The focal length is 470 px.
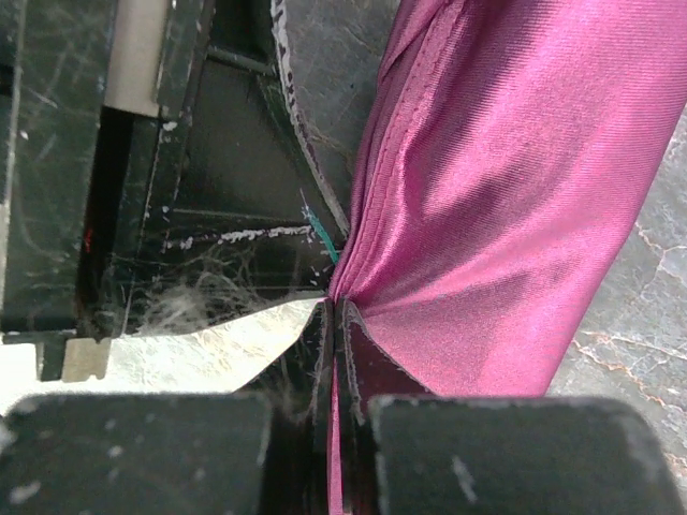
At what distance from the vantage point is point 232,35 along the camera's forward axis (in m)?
0.089

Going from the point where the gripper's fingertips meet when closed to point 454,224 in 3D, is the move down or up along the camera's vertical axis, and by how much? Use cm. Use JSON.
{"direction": "up", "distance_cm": 2.7}

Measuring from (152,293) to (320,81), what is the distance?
9.2cm

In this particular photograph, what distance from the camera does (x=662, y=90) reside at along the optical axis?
12.4 cm

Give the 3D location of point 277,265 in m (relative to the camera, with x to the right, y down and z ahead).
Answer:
(-0.018, 0.002, 0.128)

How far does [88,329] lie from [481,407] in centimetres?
7.1

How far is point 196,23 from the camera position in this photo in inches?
2.68

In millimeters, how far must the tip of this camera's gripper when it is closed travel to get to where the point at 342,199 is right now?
39

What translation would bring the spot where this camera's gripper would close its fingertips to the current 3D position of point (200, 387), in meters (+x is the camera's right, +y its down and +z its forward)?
(-0.057, 0.037, 0.042)

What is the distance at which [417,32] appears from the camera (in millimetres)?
134

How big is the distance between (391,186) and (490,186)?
0.029 meters

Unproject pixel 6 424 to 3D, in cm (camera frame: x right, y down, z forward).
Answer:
(-2.4, 1.2, 3.3)

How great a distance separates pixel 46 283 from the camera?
0.238 ft

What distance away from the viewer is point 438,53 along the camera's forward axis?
0.133 m

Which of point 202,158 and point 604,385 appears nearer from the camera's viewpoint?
point 202,158

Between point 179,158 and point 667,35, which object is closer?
point 179,158

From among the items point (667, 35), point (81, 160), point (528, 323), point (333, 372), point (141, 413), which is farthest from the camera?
point (528, 323)

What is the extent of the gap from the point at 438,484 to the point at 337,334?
8.4 cm

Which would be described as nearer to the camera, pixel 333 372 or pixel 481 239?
pixel 333 372

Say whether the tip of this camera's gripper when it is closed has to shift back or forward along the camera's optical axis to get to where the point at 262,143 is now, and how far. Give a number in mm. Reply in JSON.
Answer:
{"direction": "back", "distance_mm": 41}

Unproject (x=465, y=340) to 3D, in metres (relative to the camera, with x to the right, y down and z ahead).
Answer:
(0.039, 0.027, 0.149)

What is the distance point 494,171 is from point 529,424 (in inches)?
4.46

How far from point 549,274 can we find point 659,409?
0.234 ft

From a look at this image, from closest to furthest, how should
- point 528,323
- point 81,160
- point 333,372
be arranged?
1. point 81,160
2. point 333,372
3. point 528,323

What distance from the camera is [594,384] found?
16.3cm

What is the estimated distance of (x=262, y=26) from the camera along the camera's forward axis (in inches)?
3.50

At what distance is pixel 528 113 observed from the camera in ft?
0.427
